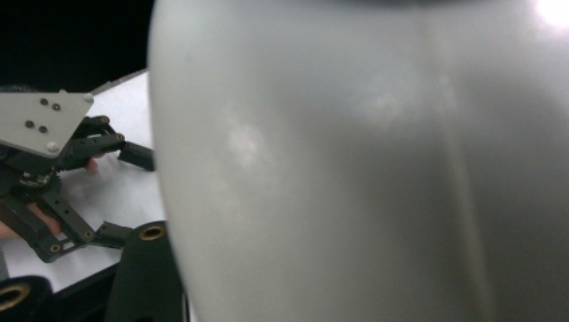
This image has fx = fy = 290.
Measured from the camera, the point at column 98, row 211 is 28.8 centimeters away.
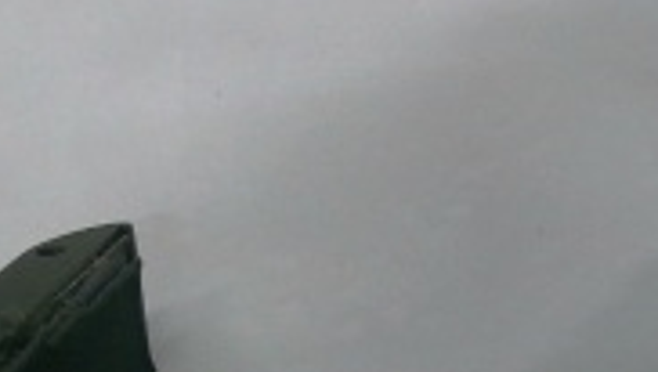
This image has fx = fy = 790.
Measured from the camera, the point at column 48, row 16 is 13.6 centimeters away.
